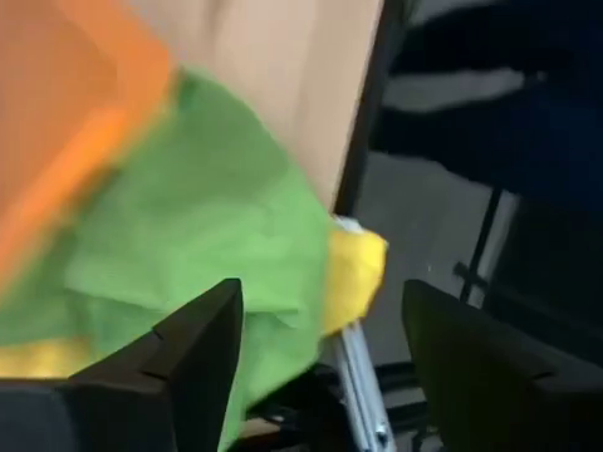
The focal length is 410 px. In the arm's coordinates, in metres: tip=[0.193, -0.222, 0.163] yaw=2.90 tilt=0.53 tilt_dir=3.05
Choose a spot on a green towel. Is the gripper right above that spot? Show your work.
Green towel: at (205, 214)
Spot straight below the gripper: (184, 206)
Gap right in the image ≈ 0.009 m
Gap up in the image ≈ -0.005 m
Image right, in the arm's axes = (cos(yaw), sin(yaw)) = (cos(2.90), sin(2.90)) = (-0.971, 0.239)
Image up, in the arm's axes = (-sin(yaw), cos(yaw)) = (-0.239, -0.971)
Move = gap right × image right + gap up × image up = 0.009 × (-0.971, 0.239) + (-0.005) × (-0.239, -0.971) = (-0.008, 0.007) m
Target = tip + move = (0.193, -0.222) + (-0.008, 0.007) = (0.185, -0.215) m
Distance to move = √((-0.008)² + 0.007²) = 0.011 m
Lined up (within 0.02 m)? 0.011 < 0.02, so yes
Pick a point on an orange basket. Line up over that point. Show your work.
Orange basket: at (29, 79)
Spot straight below the gripper: (184, 206)
Gap right in the image ≈ -0.066 m
Gap up in the image ≈ 0.067 m
Image right, in the arm's axes = (cos(yaw), sin(yaw)) = (cos(2.90), sin(2.90)) = (-0.971, 0.239)
Image up, in the arm's axes = (-sin(yaw), cos(yaw)) = (-0.239, -0.971)
Move = gap right × image right + gap up × image up = -0.066 × (-0.971, 0.239) + 0.067 × (-0.239, -0.971) = (0.048, -0.081) m
Target = tip + move = (0.193, -0.222) + (0.048, -0.081) = (0.241, -0.303) m
Distance to move = √(0.048² + (-0.081)²) = 0.094 m
Lined up before moving (within 0.02 m)? 0.094 ≥ 0.02, so no
